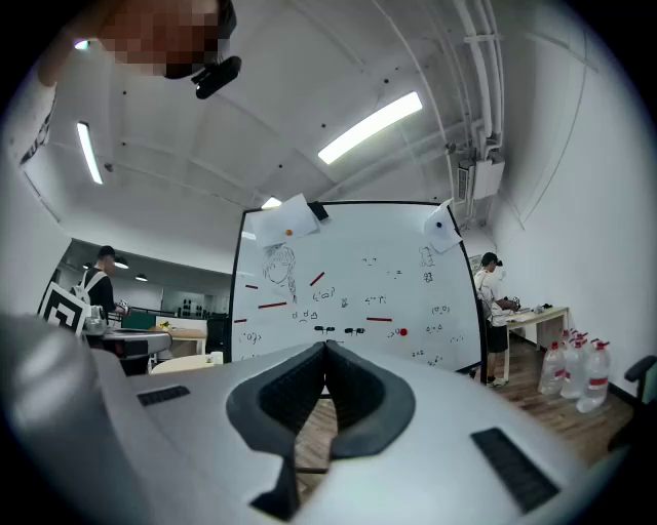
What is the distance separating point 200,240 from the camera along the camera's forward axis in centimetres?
295.8

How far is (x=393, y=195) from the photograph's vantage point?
9.503 feet

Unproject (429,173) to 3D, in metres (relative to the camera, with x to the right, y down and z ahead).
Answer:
(1.869, -1.667, 2.314)

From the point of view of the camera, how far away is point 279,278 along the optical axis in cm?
65.8

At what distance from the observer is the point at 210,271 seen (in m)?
3.445

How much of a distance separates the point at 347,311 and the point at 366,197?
2949 millimetres

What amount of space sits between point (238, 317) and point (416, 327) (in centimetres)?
76.2

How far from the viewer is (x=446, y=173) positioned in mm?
2243

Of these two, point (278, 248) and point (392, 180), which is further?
point (392, 180)

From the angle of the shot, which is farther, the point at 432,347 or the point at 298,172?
the point at 298,172

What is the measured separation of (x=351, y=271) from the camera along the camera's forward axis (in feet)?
2.169

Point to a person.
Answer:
[492,319]

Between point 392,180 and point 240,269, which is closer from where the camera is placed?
point 240,269

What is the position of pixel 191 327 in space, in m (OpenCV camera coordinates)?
(-3.071, 1.430, 2.672)

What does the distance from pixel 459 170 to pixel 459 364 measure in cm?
277.9

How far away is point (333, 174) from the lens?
260.7cm

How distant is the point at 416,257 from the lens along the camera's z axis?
673mm

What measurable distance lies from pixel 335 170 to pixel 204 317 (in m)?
5.083

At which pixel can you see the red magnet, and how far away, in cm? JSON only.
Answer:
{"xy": [402, 333], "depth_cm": 56.8}
